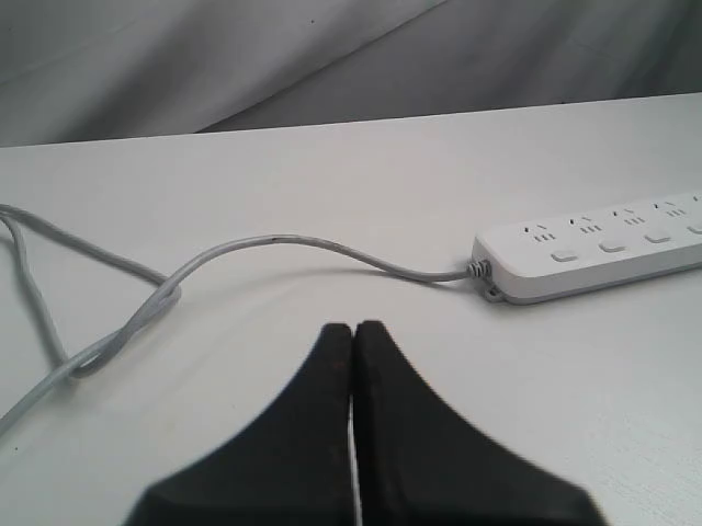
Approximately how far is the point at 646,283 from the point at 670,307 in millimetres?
28

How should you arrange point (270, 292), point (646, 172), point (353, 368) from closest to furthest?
point (353, 368)
point (270, 292)
point (646, 172)

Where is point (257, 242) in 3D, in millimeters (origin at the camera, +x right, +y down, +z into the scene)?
(-67, 3, 397)

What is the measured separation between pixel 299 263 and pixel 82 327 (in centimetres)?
15.9

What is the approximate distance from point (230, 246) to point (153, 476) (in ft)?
0.511

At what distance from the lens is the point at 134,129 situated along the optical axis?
86.1 centimetres

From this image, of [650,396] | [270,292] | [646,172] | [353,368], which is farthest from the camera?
[646,172]

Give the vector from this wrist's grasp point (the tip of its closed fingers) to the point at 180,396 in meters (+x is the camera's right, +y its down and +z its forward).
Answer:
(-0.102, 0.062, 0.204)

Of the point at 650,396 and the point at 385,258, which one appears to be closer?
the point at 650,396

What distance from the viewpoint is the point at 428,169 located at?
1.872ft

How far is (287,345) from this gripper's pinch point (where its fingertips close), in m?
0.243

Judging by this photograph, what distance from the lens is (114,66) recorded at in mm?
795

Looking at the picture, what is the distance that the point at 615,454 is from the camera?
0.293 metres

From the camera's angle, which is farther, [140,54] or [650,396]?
[140,54]

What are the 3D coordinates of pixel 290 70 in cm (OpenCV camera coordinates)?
(-9.4, -27.0, 86.9)

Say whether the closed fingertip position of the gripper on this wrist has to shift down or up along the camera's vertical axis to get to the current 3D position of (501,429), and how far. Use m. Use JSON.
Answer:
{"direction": "down", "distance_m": 0.075}

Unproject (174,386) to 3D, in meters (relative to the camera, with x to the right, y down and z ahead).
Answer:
(-0.105, 0.090, 0.330)

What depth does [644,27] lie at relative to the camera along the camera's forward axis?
0.961 metres

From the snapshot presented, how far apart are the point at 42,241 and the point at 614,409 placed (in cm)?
44.4

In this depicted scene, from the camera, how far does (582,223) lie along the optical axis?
42.2 centimetres

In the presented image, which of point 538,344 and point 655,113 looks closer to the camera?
point 538,344

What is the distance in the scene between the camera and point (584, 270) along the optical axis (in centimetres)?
38.5

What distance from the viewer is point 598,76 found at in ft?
3.264

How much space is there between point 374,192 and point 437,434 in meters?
0.464

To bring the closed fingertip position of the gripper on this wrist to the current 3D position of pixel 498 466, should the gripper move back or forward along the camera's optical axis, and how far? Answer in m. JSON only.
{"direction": "back", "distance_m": 0.056}

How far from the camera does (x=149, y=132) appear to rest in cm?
87.1

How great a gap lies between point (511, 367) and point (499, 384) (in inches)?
0.67
